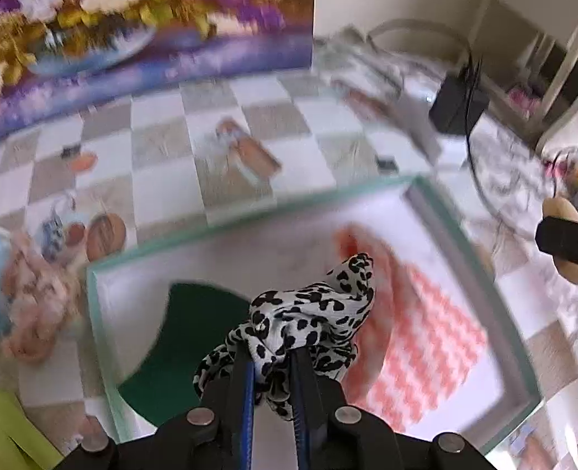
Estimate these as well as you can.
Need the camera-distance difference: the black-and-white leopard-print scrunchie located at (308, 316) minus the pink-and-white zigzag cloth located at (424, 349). Roughly -10.1cm.
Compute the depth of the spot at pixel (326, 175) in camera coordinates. Roughly 32.2cm.
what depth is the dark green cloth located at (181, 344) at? Roughly 19.3cm.
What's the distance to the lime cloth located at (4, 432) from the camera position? Roughly 14.8cm.
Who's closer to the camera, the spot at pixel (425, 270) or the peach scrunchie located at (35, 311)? The peach scrunchie located at (35, 311).
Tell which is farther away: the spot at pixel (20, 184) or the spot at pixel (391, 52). The spot at pixel (391, 52).
